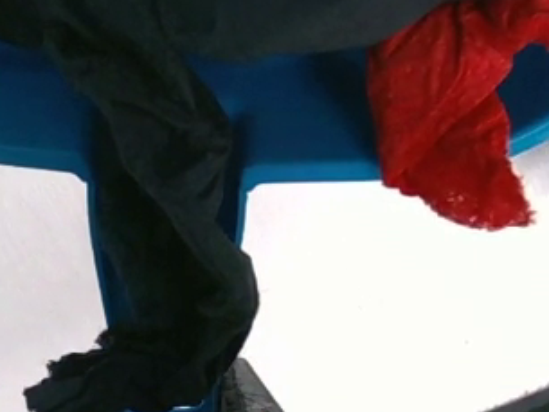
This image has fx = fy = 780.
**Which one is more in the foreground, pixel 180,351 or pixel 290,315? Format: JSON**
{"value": "pixel 180,351"}

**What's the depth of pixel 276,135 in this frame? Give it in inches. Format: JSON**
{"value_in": 4.6}

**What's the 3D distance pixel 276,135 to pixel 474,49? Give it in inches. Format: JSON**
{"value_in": 1.2}

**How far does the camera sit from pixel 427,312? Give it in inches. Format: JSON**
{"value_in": 15.5}

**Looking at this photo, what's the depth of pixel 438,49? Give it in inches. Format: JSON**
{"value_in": 3.8}

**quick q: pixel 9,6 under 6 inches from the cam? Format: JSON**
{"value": true}

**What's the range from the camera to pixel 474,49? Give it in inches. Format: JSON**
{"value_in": 3.7}

